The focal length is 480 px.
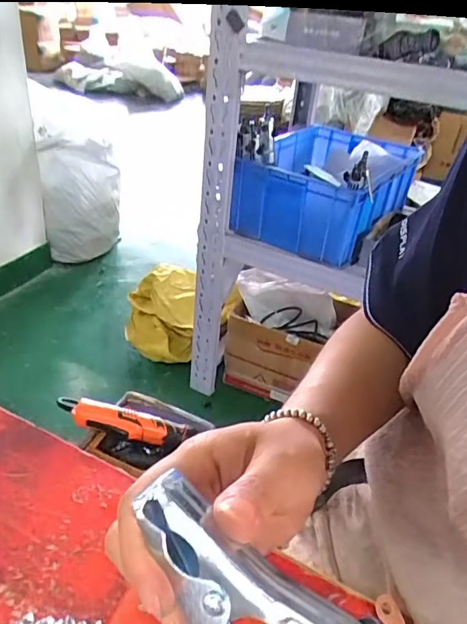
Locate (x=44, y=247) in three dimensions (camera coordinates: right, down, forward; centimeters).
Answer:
(-88.8, -30.1, 226.1)

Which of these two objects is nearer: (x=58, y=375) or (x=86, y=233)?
(x=58, y=375)

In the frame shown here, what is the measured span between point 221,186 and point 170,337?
2.356 ft

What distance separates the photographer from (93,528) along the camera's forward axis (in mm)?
344

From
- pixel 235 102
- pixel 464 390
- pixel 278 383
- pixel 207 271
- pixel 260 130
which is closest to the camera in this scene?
pixel 464 390

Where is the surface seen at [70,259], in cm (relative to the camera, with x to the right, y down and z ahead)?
(-80.1, -26.0, 237.7)

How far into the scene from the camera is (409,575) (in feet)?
0.917

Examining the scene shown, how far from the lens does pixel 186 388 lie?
65.41 inches

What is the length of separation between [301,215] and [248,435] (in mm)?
1022

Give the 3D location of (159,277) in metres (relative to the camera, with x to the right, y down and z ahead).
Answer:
(-0.286, -0.131, 1.855)

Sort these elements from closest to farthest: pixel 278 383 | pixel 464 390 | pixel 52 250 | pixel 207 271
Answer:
1. pixel 464 390
2. pixel 207 271
3. pixel 278 383
4. pixel 52 250

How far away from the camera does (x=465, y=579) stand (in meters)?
0.259

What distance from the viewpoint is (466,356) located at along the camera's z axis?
0.239 metres

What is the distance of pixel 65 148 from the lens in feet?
6.456

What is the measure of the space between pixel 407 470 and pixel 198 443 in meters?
0.194

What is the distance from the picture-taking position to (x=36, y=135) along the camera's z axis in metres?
1.921

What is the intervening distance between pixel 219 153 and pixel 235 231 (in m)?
0.228

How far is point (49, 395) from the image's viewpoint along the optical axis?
65.28 inches

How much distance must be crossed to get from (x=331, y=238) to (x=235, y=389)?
2.375 feet

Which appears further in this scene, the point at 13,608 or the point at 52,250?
the point at 52,250

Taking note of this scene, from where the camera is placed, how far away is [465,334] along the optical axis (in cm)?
23.9

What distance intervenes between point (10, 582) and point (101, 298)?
1909mm

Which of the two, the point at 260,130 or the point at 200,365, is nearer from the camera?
the point at 260,130
